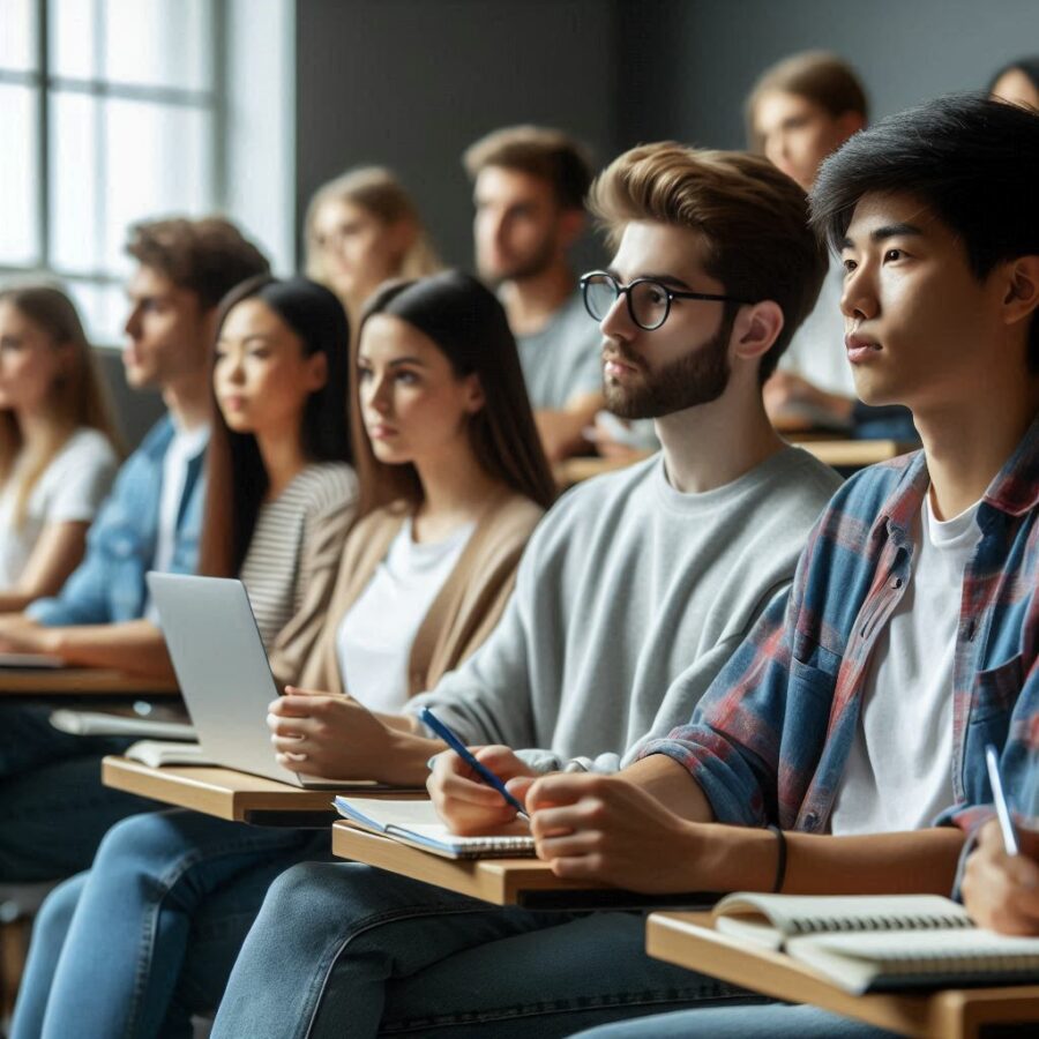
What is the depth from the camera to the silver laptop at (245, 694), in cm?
335.3
